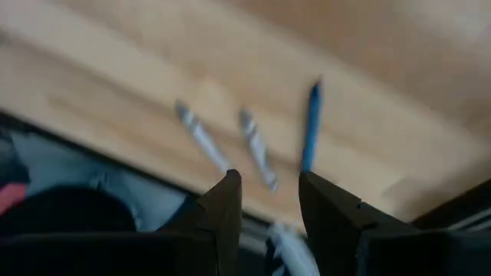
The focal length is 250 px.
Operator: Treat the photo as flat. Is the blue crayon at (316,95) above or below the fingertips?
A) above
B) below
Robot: A)
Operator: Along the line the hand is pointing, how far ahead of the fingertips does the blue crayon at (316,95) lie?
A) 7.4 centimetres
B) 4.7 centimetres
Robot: A)
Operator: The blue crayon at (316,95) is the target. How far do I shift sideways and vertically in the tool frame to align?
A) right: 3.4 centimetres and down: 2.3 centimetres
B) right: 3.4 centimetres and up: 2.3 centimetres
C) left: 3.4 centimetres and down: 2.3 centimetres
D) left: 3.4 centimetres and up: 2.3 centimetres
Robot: B)
